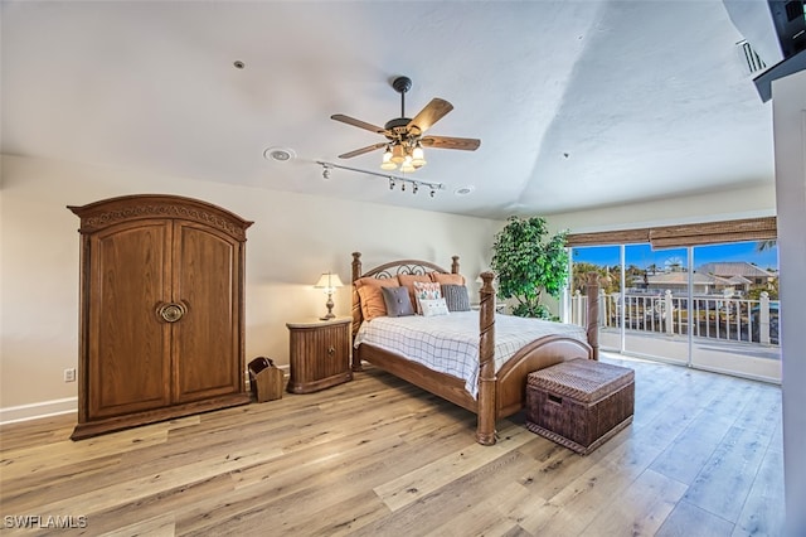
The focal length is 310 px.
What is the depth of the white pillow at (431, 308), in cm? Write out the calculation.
Opposite edges: (419, 308), (447, 306)
Actual size ≈ 38.0 cm
Apparent size = √((447 − 419)² + (308 − 306)²) = 28 px
Depth = focal length × actual size ÷ apparent size = 310 × 38.0 ÷ 28 = 420.7 cm
